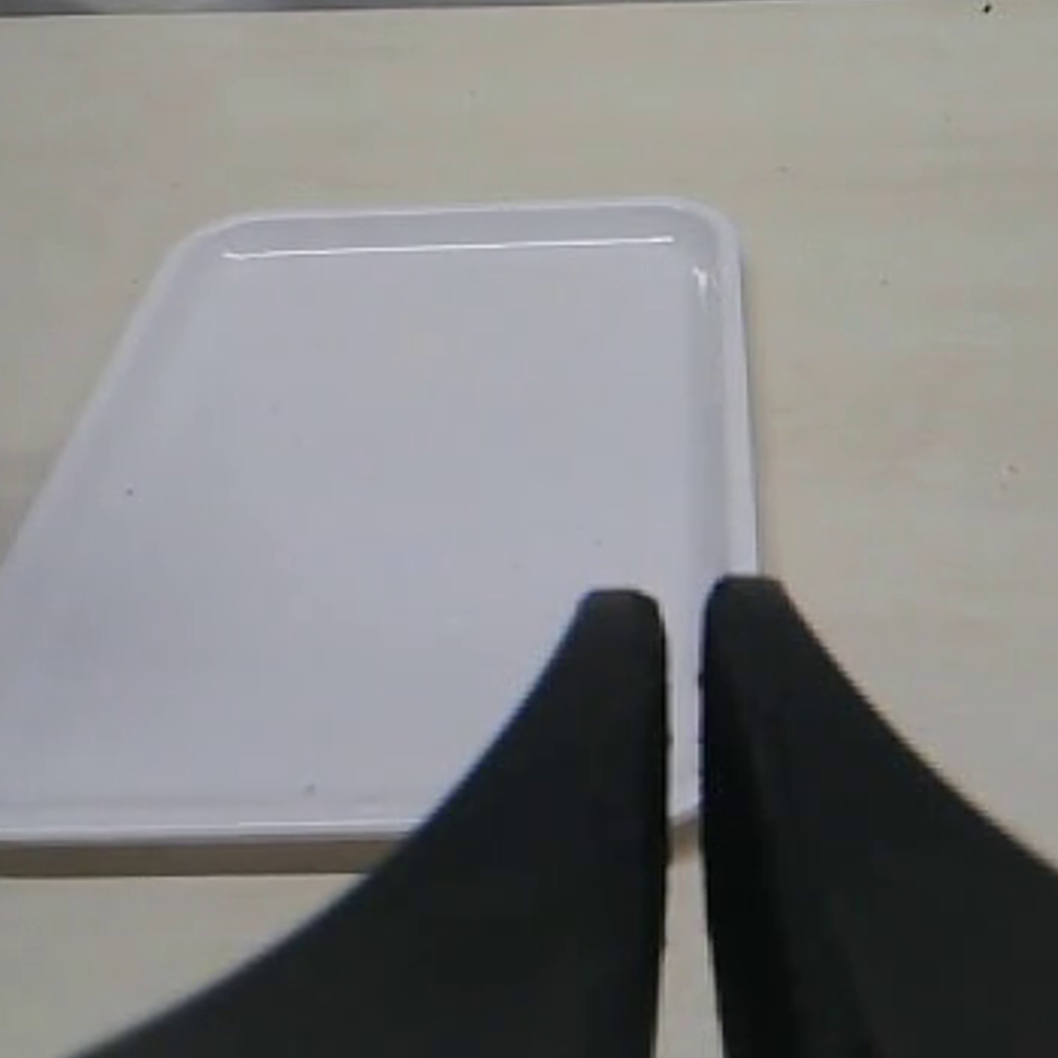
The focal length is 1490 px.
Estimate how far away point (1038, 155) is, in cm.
56.0
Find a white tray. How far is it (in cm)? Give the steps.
Position in the image: (373, 436)
Endpoints: (19, 538), (753, 510)
Apparent size = √((753 − 19)² + (538 − 510)²) = 735 px
Physical size ≈ 19.4 cm
Depth = focal length × physical size ÷ apparent size = 1490 × 19.4 ÷ 735 = 39.3 cm
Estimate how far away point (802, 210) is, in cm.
53.3
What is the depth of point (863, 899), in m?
0.07
